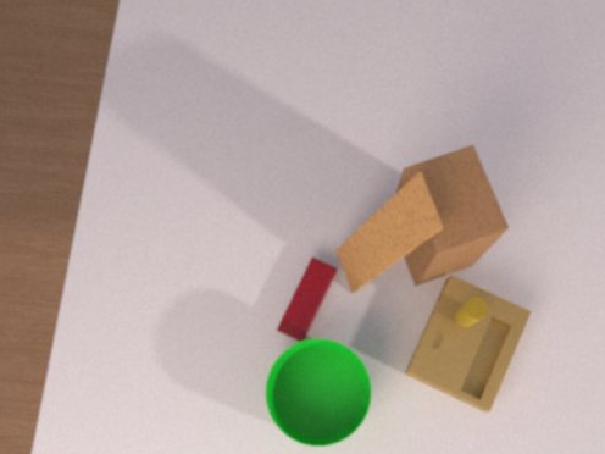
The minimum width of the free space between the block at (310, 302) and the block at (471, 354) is 115 mm.
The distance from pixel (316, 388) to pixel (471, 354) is 170 mm.
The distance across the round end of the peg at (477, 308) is 22 mm.
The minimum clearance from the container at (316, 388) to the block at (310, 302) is 7 mm.
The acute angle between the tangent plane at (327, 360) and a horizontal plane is 0 degrees.
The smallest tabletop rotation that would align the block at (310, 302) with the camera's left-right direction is 64 degrees.
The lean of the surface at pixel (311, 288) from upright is 90 degrees.
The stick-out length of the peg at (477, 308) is 58 mm.
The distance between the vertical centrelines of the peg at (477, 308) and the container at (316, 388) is 176 mm.
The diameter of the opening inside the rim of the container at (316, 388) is 105 mm.
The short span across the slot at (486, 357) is 22 mm.
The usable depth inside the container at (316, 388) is 57 mm.
